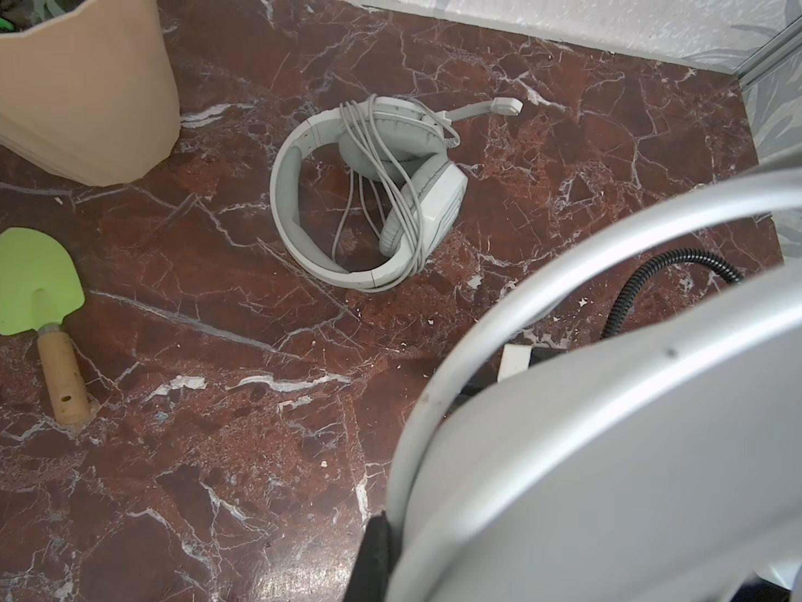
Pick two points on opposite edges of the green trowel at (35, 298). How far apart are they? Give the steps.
True size ~ 19.6 cm
Endpoints: (9, 229), (82, 423)
Size in the image = sqrt((82 - 9)**2 + (423 - 229)**2) = 207 px
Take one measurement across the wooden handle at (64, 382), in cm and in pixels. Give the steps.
True size ~ 8.4 cm
Endpoints: (51, 331), (76, 424)
Size in the image = sqrt((76 - 51)**2 + (424 - 331)**2) = 96 px
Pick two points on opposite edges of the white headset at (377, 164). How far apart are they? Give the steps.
True size ~ 18.4 cm
Endpoints: (305, 121), (457, 212)
Size in the image = sqrt((457 - 305)**2 + (212 - 121)**2) = 177 px
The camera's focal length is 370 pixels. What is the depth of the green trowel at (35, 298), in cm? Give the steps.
Distance from the camera = focal length * true size / size in the image = 370 * 19.6 / 207 = 35.0 cm
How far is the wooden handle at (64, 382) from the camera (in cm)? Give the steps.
Distance from the camera = focal length * true size / size in the image = 370 * 8.4 / 96 = 32.4 cm
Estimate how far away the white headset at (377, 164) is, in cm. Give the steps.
Distance from the camera = focal length * true size / size in the image = 370 * 18.4 / 177 = 38.5 cm
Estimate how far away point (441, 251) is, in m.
0.46
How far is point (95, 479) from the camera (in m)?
0.34
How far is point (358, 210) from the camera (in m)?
0.45
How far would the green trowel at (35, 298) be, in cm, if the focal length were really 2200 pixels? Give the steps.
Distance from the camera = focal length * true size / size in the image = 2200 * 19.6 / 207 = 208.3 cm
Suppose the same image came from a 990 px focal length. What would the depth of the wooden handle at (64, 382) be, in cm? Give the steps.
Distance from the camera = focal length * true size / size in the image = 990 * 8.4 / 96 = 86.6 cm
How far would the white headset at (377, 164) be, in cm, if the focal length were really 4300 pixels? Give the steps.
Distance from the camera = focal length * true size / size in the image = 4300 * 18.4 / 177 = 447.0 cm
